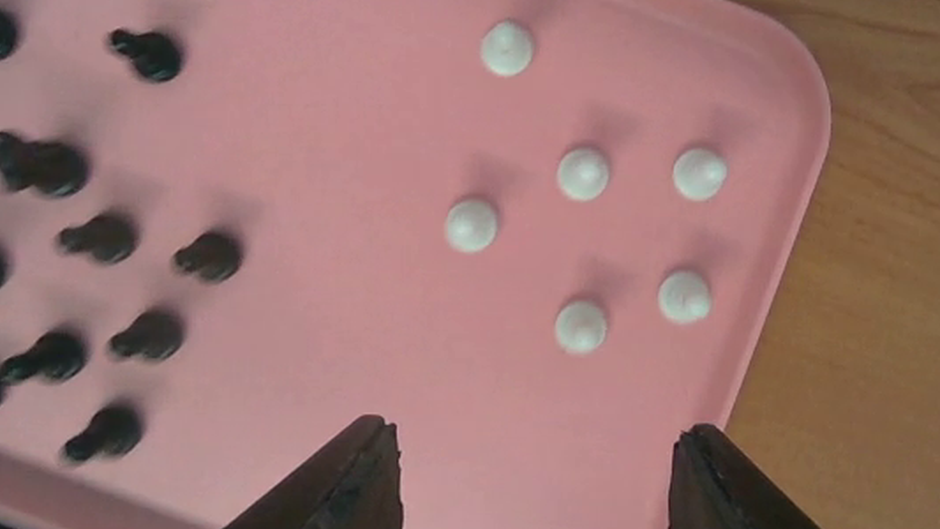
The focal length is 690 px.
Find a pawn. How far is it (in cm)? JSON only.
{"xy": [115, 429], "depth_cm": 20.8}
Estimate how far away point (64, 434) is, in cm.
21.1
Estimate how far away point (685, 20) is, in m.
0.216
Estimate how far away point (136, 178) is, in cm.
21.3
